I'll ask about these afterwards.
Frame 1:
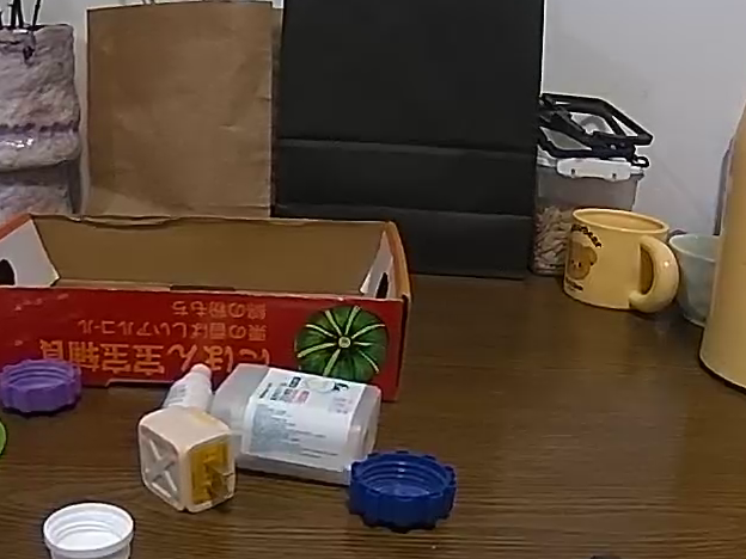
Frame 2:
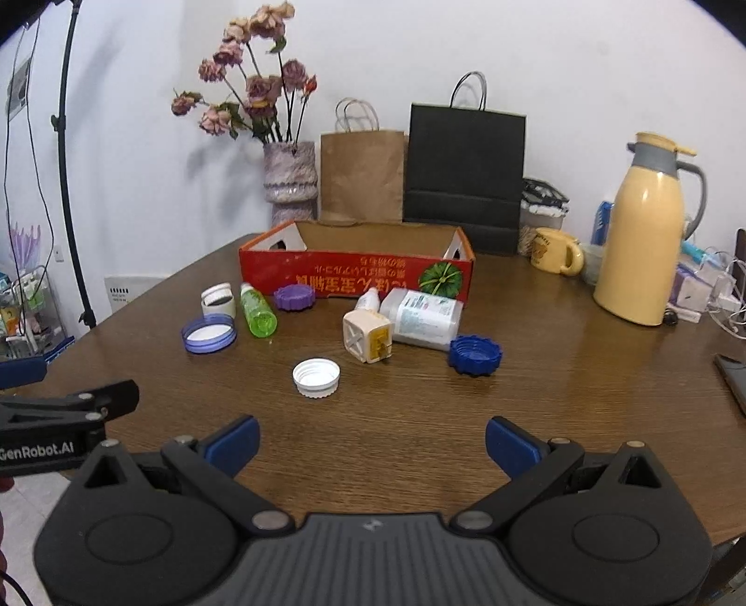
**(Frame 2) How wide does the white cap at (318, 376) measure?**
approximately 41 mm

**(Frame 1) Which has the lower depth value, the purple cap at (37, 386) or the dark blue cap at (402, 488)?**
the dark blue cap

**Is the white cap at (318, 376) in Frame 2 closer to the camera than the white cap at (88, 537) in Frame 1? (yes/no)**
yes

